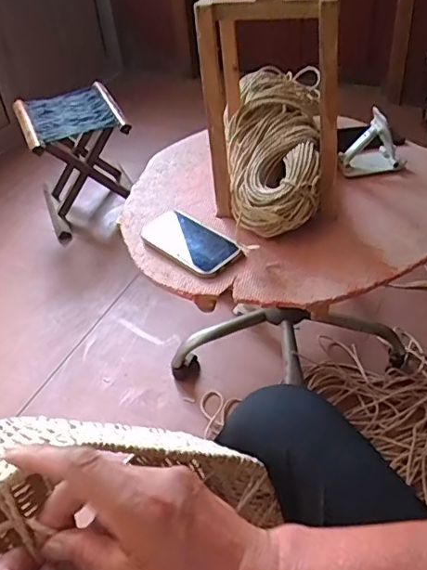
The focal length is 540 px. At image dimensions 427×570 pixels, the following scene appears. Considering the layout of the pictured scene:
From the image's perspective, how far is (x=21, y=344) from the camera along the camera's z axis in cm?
121.6

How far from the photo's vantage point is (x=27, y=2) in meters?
1.841

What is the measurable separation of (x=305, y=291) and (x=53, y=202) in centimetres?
106.6

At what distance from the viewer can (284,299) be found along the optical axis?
718mm

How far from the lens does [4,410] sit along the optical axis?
1.102m

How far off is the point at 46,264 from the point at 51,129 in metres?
0.344

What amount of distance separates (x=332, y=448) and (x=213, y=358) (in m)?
0.660

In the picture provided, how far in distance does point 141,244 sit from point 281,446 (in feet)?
1.522

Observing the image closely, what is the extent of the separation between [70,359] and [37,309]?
0.179 meters

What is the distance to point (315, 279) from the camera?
2.414ft

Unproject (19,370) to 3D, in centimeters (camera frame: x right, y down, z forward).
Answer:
(-40.9, 18.0, 116.8)

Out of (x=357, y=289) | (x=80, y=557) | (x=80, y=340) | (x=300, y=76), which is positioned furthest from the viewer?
(x=80, y=340)

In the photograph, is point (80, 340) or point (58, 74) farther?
point (58, 74)

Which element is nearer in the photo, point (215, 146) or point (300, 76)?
point (215, 146)

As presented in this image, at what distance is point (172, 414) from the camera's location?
3.480 ft

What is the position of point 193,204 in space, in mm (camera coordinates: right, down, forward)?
(-33, -134, 896)

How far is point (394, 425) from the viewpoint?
38.97 inches

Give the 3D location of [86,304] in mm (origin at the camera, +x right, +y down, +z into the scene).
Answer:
(-302, 47, 1308)

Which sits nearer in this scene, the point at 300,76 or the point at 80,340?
the point at 300,76

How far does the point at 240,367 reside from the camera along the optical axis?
1.115 meters

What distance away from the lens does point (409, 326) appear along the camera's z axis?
1.243 meters

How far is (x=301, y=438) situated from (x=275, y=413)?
36mm

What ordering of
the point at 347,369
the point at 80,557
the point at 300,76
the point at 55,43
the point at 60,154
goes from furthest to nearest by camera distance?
the point at 55,43 → the point at 60,154 → the point at 347,369 → the point at 300,76 → the point at 80,557
